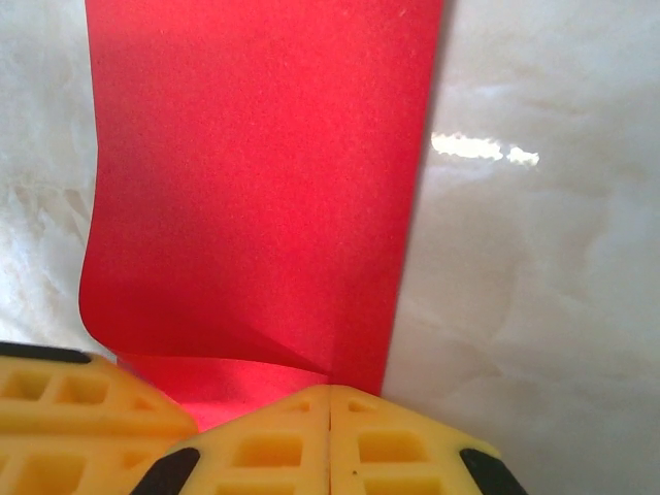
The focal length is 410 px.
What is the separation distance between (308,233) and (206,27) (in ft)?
0.159

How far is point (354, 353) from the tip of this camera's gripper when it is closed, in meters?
0.016

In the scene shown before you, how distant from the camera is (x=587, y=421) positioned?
6.6 cm

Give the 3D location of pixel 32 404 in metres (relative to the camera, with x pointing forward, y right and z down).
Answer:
(0.089, -0.066, 0.034)

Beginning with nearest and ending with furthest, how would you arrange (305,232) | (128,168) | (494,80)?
(494,80) → (305,232) → (128,168)

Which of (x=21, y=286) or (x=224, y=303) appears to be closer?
(x=224, y=303)

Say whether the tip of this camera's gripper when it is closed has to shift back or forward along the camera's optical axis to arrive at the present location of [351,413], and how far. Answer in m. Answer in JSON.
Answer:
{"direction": "back", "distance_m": 0.017}

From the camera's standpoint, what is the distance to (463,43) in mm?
61

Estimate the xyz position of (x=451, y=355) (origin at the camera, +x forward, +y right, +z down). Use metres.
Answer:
(0.075, 0.022, 0.019)

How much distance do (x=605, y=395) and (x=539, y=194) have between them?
0.034m

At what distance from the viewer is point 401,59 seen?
6.6 centimetres

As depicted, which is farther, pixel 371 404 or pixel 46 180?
pixel 46 180

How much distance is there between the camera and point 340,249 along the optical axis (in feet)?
0.268

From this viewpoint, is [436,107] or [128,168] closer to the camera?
[436,107]

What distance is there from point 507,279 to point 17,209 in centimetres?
17.2

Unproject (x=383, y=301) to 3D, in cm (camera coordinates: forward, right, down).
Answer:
(8.0, 1.0, 1.0)

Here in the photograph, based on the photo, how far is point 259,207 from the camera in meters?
0.089

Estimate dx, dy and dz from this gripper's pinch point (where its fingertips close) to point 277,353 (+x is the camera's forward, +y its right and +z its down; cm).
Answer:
(0.5, -1.3, -1.1)

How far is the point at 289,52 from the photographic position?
3.00 inches

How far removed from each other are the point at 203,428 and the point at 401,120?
4.08 inches

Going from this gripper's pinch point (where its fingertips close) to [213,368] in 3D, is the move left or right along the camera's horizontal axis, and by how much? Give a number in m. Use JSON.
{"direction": "left", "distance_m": 0.033}

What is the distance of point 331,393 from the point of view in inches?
3.33

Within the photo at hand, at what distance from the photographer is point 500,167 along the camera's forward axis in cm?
6.3

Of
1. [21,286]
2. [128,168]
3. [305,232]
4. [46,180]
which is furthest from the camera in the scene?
[21,286]

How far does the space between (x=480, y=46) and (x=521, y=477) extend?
0.075 meters

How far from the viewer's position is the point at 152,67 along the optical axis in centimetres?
9.6

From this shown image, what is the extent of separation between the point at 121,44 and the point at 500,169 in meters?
0.094
